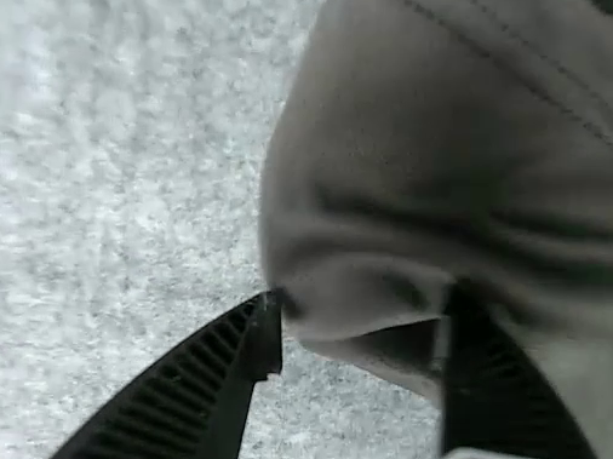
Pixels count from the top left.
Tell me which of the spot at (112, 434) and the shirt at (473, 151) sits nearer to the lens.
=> spot at (112, 434)
